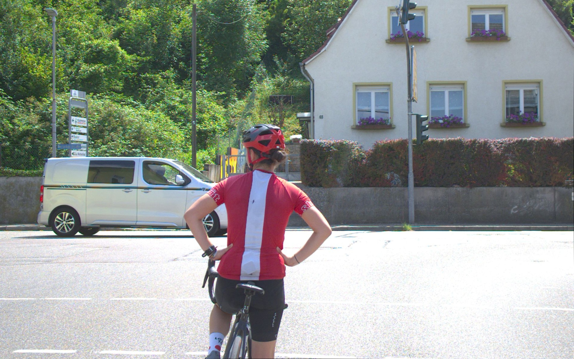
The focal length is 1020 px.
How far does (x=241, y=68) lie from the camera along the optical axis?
184 ft

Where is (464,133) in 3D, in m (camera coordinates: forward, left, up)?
(35.39, -6.20, 1.45)

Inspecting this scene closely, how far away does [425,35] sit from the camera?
35194 millimetres

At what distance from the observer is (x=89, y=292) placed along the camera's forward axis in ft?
40.3

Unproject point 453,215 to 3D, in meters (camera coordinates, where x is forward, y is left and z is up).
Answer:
(30.02, -4.95, -1.15)

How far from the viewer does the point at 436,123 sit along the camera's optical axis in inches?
1395

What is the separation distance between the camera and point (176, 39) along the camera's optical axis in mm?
54787

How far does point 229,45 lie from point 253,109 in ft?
16.7

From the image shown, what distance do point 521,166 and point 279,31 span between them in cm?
3805

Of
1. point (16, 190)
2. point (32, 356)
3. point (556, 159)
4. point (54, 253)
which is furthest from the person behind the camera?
point (16, 190)

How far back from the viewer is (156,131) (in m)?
36.6

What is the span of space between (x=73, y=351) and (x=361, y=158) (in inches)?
877

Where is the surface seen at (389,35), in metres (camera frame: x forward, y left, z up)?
(35.64, -3.64, 4.84)

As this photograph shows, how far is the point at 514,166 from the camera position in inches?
1179

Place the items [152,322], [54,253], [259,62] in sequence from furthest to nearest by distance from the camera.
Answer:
1. [259,62]
2. [54,253]
3. [152,322]

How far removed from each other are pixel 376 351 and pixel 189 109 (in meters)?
40.5

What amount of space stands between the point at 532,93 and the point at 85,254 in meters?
21.6

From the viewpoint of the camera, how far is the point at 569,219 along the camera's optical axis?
97.2 ft

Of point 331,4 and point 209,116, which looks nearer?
point 209,116

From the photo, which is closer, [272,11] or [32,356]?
[32,356]

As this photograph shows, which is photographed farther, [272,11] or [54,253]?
[272,11]

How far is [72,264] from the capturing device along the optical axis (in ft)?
53.2

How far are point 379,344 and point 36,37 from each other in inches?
1265
